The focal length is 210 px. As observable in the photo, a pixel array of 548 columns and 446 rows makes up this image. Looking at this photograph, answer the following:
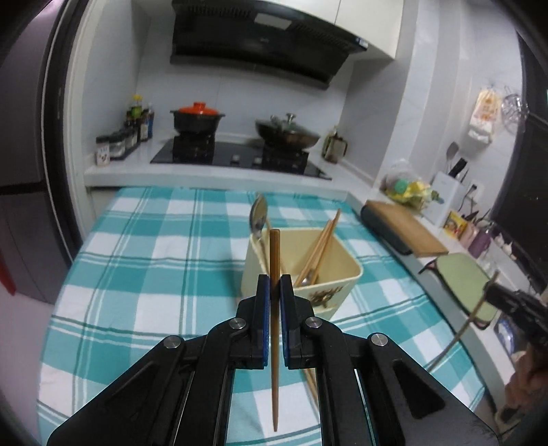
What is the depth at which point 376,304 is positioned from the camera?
412 millimetres

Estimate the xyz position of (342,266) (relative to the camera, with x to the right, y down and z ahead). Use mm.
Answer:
(119, 75, 351)

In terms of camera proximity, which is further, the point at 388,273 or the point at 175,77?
the point at 175,77

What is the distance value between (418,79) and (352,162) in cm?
64.3

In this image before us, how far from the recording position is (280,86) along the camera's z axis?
104.2 centimetres

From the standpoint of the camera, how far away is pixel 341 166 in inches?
48.07

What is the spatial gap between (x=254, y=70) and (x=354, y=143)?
0.69m

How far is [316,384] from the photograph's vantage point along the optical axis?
0.795 ft

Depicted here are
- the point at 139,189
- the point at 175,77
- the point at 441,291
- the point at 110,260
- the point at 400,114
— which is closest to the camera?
the point at 110,260

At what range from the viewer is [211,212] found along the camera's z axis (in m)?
0.58

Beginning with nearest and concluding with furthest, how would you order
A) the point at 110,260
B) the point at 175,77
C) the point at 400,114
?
the point at 110,260 < the point at 400,114 < the point at 175,77

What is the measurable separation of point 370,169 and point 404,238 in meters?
0.56

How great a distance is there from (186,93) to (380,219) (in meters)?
1.12

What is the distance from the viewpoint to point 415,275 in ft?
1.64

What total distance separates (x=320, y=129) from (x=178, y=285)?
1245mm

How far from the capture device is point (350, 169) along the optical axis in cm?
114.5

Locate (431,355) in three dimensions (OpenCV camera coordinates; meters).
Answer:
(0.342, 0.283, 0.294)

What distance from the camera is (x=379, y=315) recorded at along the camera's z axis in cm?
38.4

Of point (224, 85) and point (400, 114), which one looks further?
point (224, 85)

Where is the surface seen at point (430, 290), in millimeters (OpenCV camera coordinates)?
(430, 183, 442)

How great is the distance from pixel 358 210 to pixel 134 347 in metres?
0.80

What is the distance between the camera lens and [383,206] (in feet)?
2.38

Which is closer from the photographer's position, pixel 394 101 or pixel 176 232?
pixel 176 232
